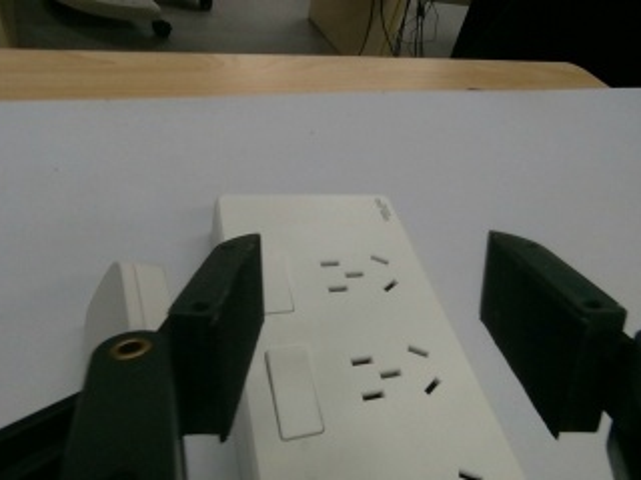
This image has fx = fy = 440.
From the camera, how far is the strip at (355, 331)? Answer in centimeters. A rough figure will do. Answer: It's 16 centimeters away.
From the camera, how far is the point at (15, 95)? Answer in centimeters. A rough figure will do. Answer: It's 27 centimeters away.
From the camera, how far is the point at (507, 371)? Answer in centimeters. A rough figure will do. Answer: It's 20 centimeters away.
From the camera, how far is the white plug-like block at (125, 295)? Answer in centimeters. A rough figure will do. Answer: It's 14 centimeters away.
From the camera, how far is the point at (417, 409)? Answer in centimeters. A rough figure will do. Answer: It's 15 centimeters away.
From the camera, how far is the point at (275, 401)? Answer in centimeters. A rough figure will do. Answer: It's 14 centimeters away.
